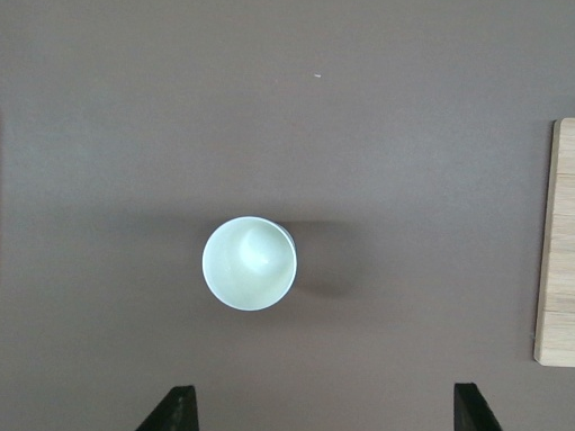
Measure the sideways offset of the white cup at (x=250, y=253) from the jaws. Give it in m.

left: 0.088 m

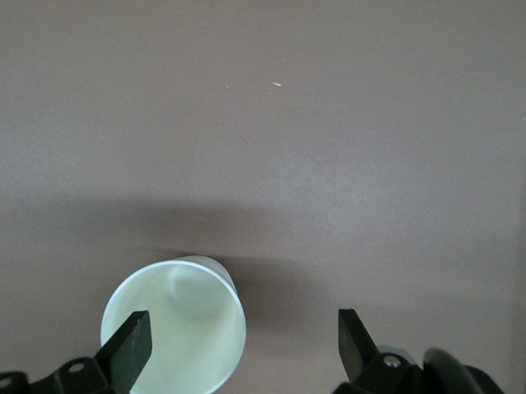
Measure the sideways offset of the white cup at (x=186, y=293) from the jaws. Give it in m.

left: 0.049 m

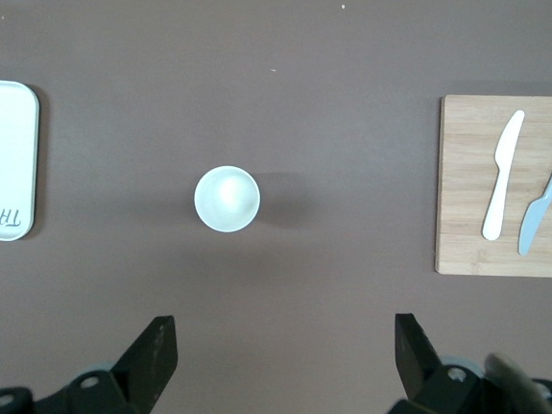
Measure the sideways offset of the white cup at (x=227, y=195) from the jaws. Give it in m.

left: 0.098 m

